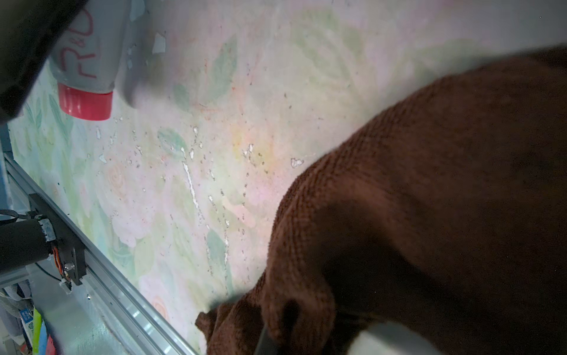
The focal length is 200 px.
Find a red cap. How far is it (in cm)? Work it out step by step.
Position in the image: (86, 102)
Opposite edges: (81, 119), (85, 91)
Size in pixels = √((85 - 81)² + (119 - 91)²) = 28 px
Actual size ≈ 1.9 cm
Depth = focal length × actual size / size in pixels = 200 × 1.9 / 28 = 13.6 cm
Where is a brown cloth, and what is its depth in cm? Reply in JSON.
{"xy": [429, 200], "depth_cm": 7.5}
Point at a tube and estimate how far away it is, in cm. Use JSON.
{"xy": [89, 61], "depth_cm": 12.5}
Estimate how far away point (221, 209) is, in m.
0.14
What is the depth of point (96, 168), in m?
0.22
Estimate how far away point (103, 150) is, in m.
0.21
